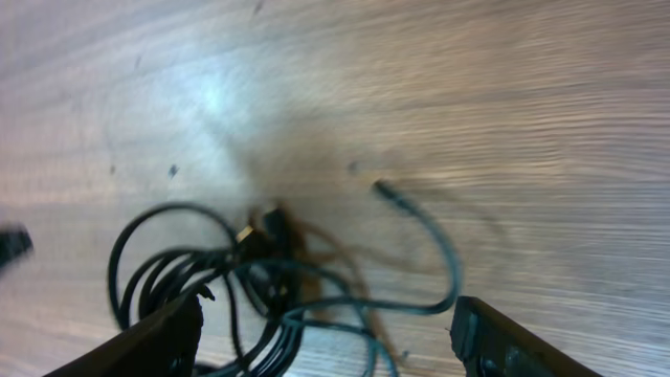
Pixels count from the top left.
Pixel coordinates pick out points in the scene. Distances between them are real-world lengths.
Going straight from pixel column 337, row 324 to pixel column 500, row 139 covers seventeen centimetres.
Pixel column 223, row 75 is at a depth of twenty-seven centimetres.
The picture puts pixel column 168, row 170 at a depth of thirty centimetres.
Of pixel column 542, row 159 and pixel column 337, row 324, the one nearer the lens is pixel column 542, row 159.
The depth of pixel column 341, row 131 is twenty-four centimetres.
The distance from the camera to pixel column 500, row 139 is twenty centimetres.
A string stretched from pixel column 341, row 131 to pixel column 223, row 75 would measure eleven centimetres.
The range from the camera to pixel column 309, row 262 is twenty-six centimetres.
